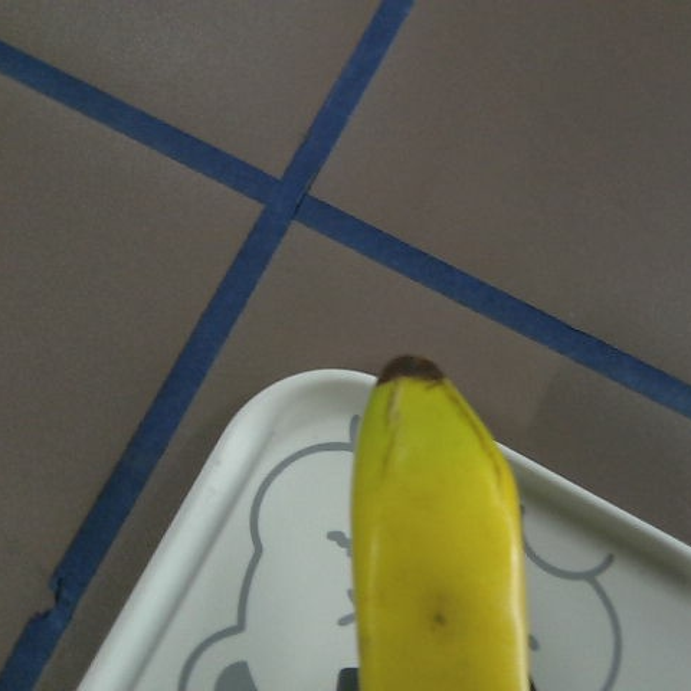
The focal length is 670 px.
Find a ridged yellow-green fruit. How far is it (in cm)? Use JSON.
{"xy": [436, 514], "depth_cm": 11.6}
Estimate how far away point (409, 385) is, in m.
0.128
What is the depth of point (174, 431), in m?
0.196
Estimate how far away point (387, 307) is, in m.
0.207
